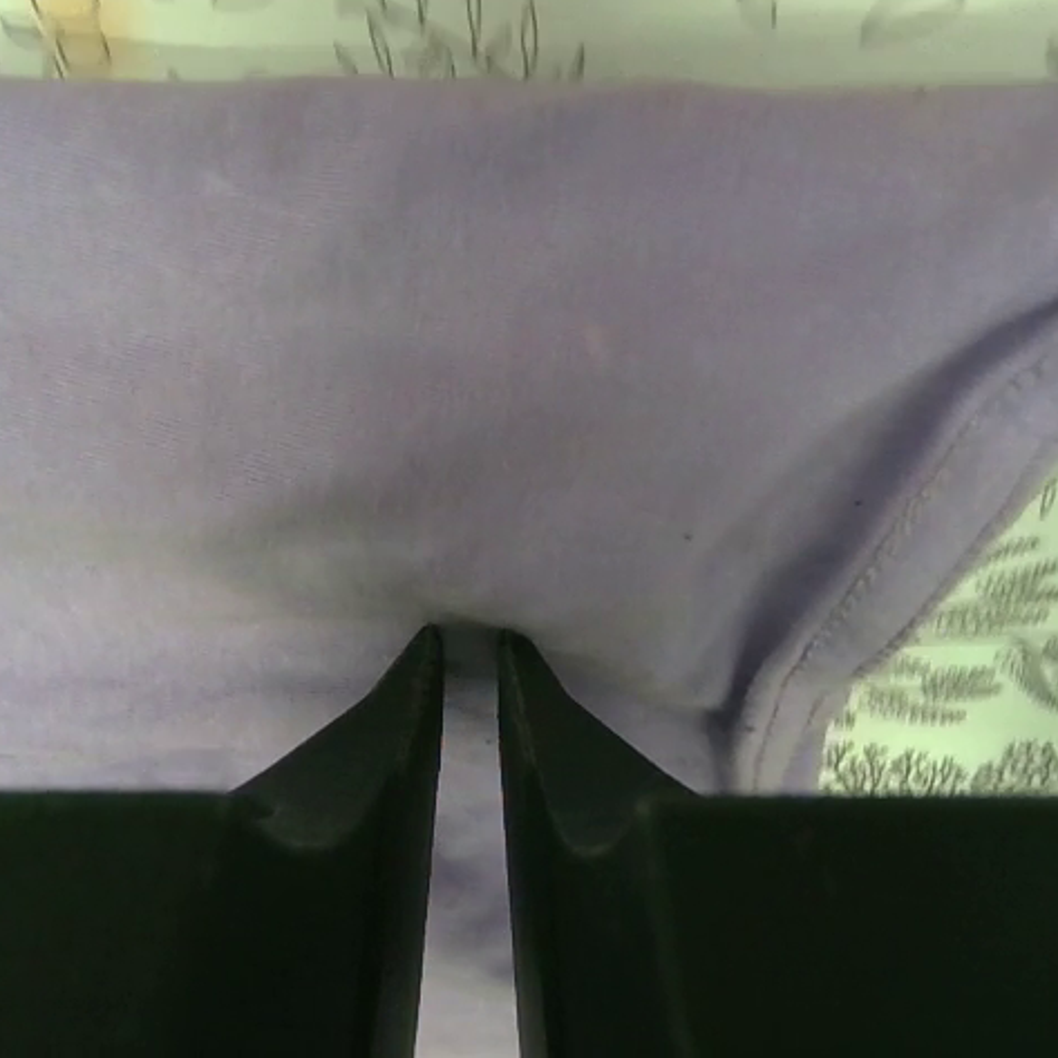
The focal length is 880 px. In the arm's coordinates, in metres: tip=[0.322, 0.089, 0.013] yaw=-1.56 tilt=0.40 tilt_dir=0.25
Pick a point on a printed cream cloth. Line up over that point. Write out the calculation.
Printed cream cloth: at (1045, 683)
Spot straight below the gripper: (469, 643)
Gap right in the image ≈ 0.097 m
Gap up in the image ≈ -0.004 m
Image right, in the arm's axes = (cos(yaw), sin(yaw)) = (cos(-1.56), sin(-1.56)) = (0.011, -1.000)
Image up, in the arm's axes = (-sin(yaw), cos(yaw)) = (1.000, 0.011)
Move = gap right × image right + gap up × image up = 0.097 × (0.011, -1.000) + (-0.004) × (1.000, 0.011) = (-0.003, -0.097) m
Target = tip + move = (0.322, 0.089) + (-0.003, -0.097) = (0.319, -0.008) m
Distance to move = √((-0.003)² + (-0.097)²) = 0.097 m
Lined up to begin with (within 0.02 m)? 0.097 ≥ 0.02, so no
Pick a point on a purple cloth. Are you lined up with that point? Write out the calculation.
Purple cloth: at (175, 392)
Spot straight below the gripper: (469, 643)
Gap right in the image ≈ -0.042 m
Gap up in the image ≈ 0.045 m
Image right, in the arm's axes = (cos(yaw), sin(yaw)) = (cos(-1.56), sin(-1.56)) = (0.011, -1.000)
Image up, in the arm's axes = (-sin(yaw), cos(yaw)) = (1.000, 0.011)
Move = gap right × image right + gap up × image up = -0.042 × (0.011, -1.000) + 0.045 × (1.000, 0.011) = (0.045, 0.042) m
Target = tip + move = (0.322, 0.089) + (0.045, 0.042) = (0.367, 0.131) m
Distance to move = √(0.045² + 0.042²) = 0.062 m
Lined up (within 0.02 m)? 0.062 ≥ 0.02, so no
